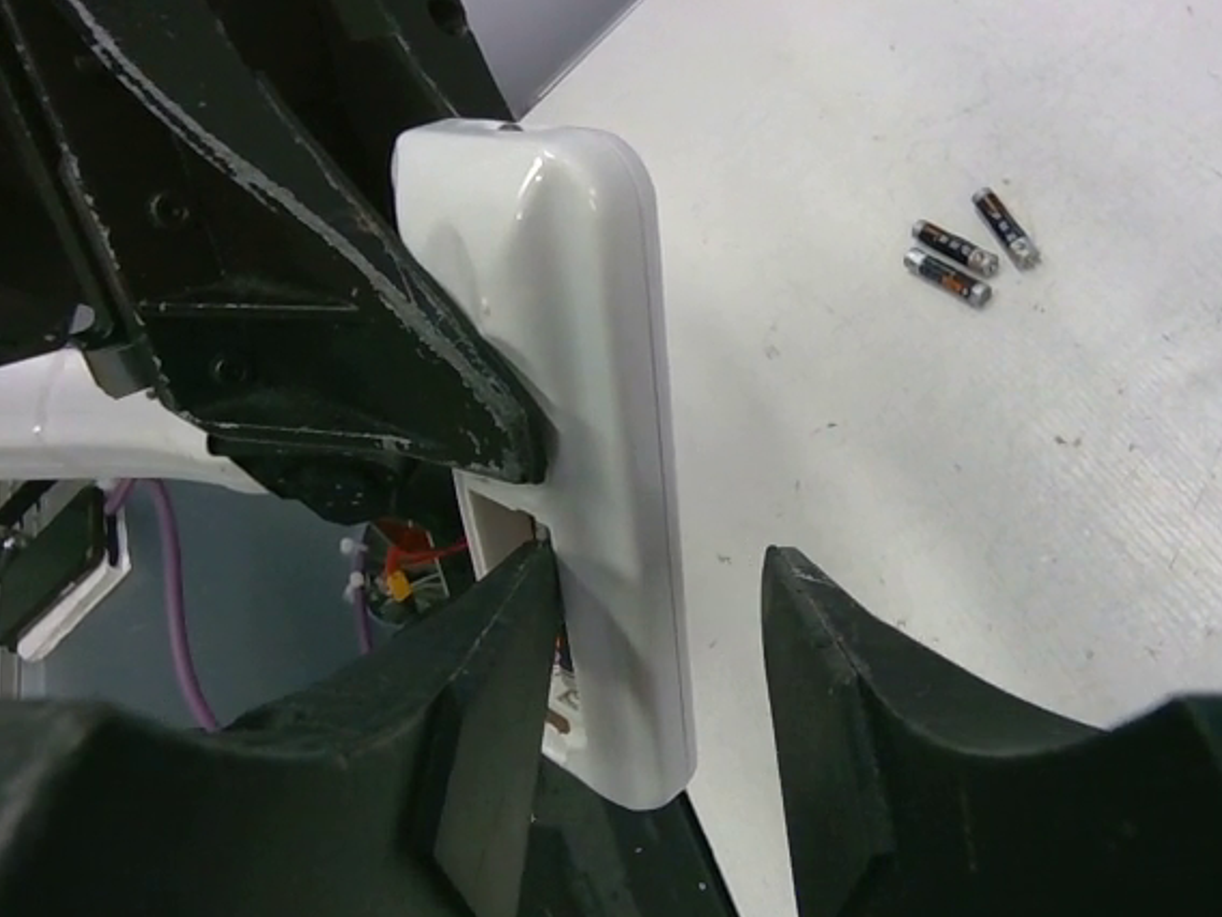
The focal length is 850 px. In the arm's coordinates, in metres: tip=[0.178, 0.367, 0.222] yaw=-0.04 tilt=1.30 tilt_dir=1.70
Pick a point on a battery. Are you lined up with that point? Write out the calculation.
Battery: at (992, 212)
Spot straight below the gripper: (658, 564)
Gap right in the image ≈ 0.040 m
Gap up in the image ≈ 0.201 m
Image right, in the arm's axes = (cos(yaw), sin(yaw)) = (cos(-0.04), sin(-0.04)) = (0.999, -0.040)
Image up, in the arm's axes = (-sin(yaw), cos(yaw)) = (0.040, 0.999)
Move = gap right * image right + gap up * image up = 0.040 * (0.999, -0.040) + 0.201 * (0.040, 0.999) = (0.048, 0.199) m
Target = tip + move = (0.178, 0.367) + (0.048, 0.199) = (0.226, 0.566) m
Distance to move = sqrt(0.048^2 + 0.199^2) = 0.205 m
Lined up (within 0.02 m)? 0.205 >= 0.02, so no
